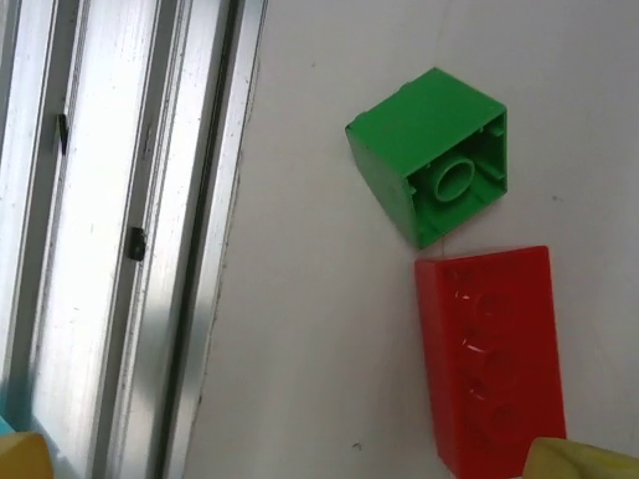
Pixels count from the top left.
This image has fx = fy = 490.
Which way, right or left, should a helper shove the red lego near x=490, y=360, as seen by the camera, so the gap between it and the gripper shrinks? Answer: Left.
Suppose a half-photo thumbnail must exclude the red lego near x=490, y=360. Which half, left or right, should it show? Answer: Left.
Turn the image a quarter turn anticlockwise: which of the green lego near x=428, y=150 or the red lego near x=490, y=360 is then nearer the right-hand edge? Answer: The red lego.
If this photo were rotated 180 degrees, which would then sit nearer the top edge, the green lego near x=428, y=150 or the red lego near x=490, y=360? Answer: The red lego.
